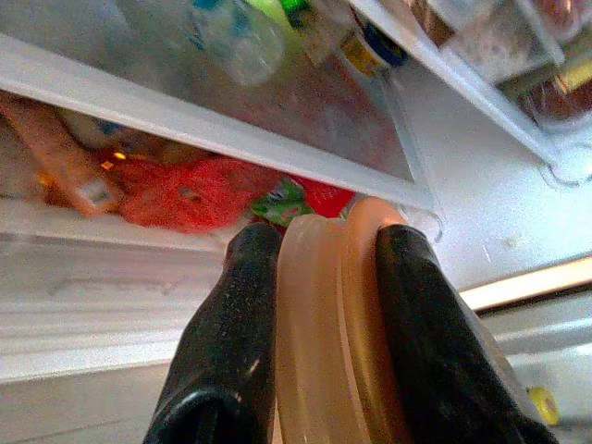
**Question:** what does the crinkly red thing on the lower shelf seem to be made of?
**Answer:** it looks like thin plastic, like a bag.

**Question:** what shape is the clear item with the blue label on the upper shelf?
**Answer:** it looks roughly cylindrical with a rounded end, like a bottle.

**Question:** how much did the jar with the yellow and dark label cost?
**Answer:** i can't tell its price from the photo.

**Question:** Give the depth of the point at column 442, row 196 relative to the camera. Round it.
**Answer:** approximately 48 cm

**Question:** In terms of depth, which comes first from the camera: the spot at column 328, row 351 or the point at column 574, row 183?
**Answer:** the spot at column 328, row 351

